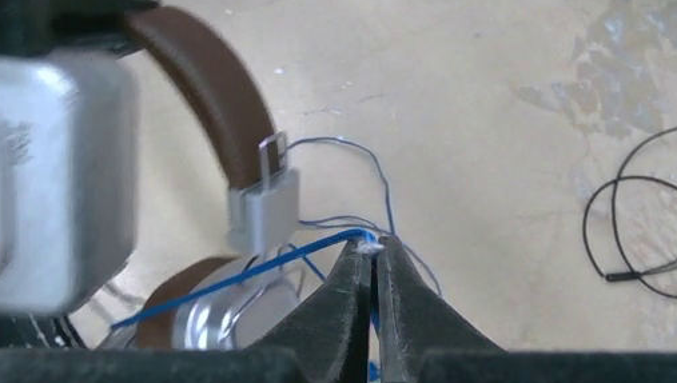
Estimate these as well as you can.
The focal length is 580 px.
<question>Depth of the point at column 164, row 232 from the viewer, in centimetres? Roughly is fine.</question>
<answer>43 centimetres, roughly.</answer>
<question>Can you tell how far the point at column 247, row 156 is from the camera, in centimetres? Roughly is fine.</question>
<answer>Depth: 22 centimetres.</answer>
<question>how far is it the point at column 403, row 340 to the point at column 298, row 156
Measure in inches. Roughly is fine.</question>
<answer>Around 14 inches, point to point.</answer>
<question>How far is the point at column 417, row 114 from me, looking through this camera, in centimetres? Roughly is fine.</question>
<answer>Somewhere near 44 centimetres.</answer>
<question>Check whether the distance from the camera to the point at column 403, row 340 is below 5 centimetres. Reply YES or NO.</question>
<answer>NO.</answer>
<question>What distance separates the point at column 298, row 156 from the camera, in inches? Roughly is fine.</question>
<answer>It's 17 inches away.</answer>
